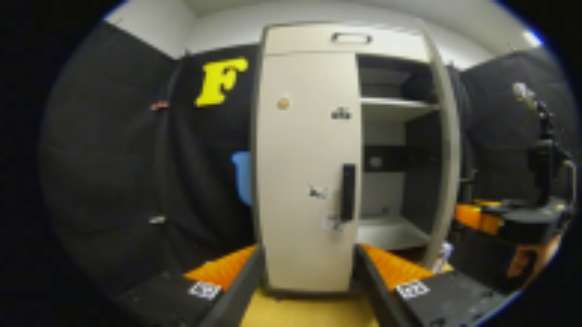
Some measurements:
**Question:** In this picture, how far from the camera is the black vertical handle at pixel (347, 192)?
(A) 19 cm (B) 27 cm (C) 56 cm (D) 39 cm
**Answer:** D

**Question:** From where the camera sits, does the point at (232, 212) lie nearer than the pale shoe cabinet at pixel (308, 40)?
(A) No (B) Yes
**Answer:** A

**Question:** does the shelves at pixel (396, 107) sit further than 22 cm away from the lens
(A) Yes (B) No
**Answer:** A

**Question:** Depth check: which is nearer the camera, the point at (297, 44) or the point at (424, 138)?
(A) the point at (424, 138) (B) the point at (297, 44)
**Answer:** B

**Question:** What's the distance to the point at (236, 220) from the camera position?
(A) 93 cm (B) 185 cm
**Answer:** A

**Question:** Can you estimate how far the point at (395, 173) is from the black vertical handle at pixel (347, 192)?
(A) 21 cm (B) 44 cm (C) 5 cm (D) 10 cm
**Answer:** B

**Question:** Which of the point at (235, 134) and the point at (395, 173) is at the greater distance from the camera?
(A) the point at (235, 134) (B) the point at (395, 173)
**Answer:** A

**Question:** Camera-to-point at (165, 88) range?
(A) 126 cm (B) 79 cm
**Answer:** B

